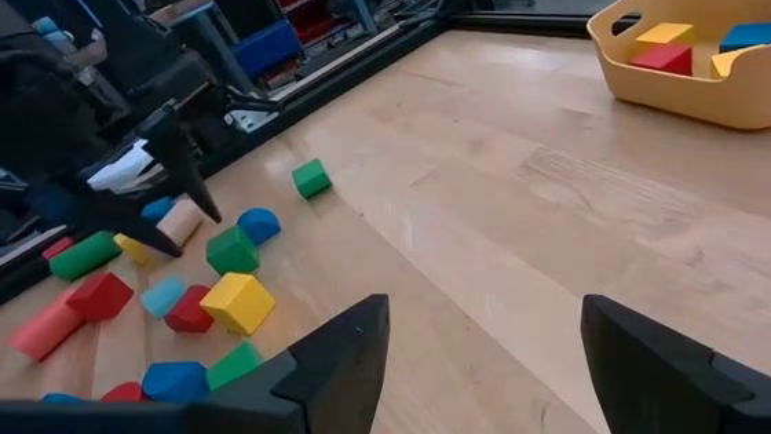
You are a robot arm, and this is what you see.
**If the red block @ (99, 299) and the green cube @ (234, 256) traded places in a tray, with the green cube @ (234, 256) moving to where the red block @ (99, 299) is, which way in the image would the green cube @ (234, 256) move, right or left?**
left

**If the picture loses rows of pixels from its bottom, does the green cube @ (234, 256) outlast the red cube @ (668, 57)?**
no

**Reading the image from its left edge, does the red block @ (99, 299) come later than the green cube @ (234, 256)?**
no

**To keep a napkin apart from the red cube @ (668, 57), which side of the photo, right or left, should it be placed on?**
left

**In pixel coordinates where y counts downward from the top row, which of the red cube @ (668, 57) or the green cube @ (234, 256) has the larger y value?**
the green cube

